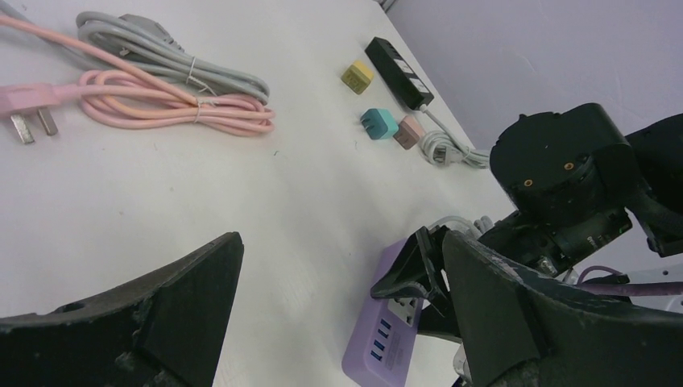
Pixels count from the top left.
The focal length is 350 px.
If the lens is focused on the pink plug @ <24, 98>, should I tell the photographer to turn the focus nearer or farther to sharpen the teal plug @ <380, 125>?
Farther
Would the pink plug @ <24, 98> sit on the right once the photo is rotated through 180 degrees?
Yes
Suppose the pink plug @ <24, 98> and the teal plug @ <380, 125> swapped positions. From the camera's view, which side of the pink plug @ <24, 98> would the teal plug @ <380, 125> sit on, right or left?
Left
